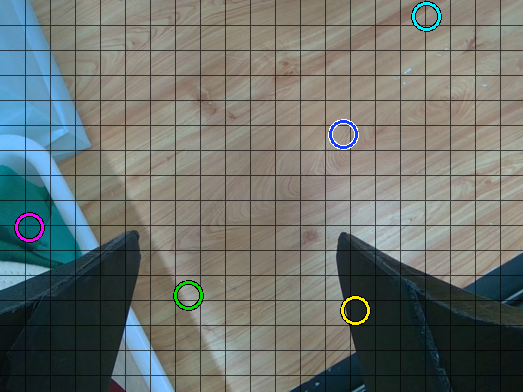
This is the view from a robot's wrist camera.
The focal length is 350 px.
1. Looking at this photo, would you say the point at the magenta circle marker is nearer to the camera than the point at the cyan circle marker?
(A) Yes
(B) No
(A)
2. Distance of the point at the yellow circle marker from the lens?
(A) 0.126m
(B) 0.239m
(A)
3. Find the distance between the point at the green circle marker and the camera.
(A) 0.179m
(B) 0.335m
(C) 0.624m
(B)
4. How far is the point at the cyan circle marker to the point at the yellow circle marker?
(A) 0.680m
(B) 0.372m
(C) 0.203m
(B)
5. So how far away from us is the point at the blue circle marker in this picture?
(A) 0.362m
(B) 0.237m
(A)
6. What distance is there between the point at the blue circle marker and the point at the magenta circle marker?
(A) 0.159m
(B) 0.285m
(B)
